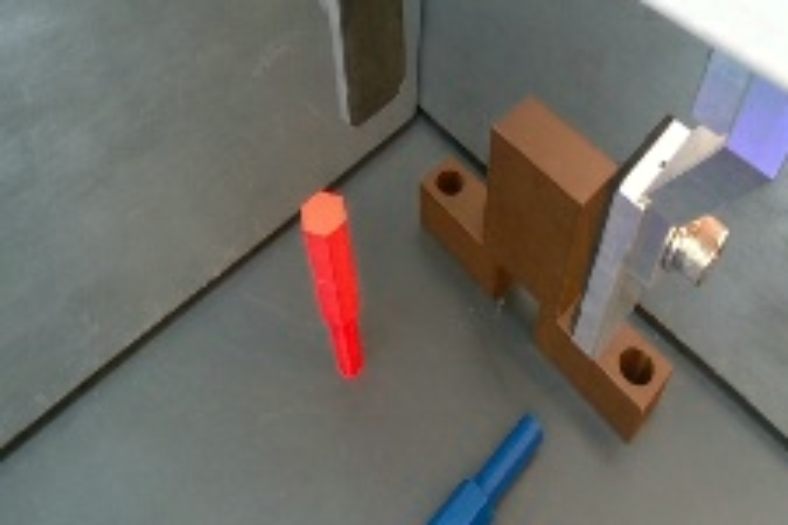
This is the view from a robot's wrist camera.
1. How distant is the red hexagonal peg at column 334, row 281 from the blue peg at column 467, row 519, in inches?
4.4 inches
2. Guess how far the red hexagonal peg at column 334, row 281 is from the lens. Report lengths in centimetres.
27.3 centimetres
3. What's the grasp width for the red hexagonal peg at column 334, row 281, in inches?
0.8 inches
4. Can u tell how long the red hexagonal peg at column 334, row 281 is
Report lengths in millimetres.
96 millimetres
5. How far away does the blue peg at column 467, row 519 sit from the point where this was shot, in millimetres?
273 millimetres
